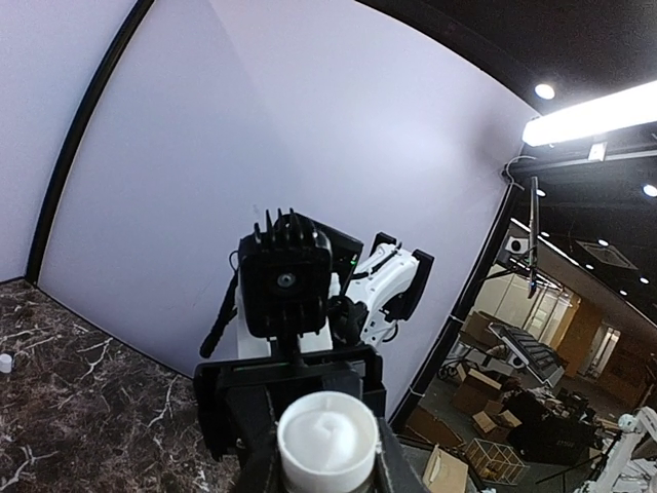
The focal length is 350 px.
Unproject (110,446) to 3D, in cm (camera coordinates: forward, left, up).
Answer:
(40.5, 31.3, -29.6)

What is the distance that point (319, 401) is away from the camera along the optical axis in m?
0.073

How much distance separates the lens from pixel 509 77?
2030 mm

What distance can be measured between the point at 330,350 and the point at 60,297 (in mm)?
874

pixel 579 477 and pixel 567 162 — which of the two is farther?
pixel 579 477

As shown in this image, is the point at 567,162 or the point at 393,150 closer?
the point at 567,162

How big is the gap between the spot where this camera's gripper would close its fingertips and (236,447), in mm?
96

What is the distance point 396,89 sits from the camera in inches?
28.15

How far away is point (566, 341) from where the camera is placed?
181.34 inches

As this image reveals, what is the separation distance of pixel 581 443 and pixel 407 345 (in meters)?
3.593

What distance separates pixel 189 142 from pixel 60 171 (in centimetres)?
35.3

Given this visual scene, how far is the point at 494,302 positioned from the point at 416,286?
519.7 cm

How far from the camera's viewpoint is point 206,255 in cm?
74.0

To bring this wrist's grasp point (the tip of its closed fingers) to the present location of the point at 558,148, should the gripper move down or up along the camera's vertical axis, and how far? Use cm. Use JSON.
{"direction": "up", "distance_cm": 23.5}

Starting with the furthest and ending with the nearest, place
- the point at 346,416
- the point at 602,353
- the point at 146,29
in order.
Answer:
the point at 602,353, the point at 146,29, the point at 346,416

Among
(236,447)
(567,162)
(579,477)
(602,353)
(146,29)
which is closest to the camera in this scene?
(236,447)

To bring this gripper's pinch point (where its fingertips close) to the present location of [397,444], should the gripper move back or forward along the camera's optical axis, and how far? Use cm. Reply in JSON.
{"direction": "back", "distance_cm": 1.7}

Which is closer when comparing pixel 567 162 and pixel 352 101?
pixel 567 162

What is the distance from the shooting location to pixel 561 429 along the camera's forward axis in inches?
100.35

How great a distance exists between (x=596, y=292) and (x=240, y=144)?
6.146m

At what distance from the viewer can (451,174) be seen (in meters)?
0.739

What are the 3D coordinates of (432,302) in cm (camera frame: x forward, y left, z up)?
(76.6, -25.5, -12.3)

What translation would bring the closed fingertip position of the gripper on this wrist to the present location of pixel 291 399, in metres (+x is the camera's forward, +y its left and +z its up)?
(0.072, 0.017, -0.021)

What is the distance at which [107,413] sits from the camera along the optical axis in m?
0.465

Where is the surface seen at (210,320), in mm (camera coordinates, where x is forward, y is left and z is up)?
(755, 244, -163)

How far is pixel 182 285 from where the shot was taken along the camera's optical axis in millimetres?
744

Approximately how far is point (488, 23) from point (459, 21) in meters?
0.208
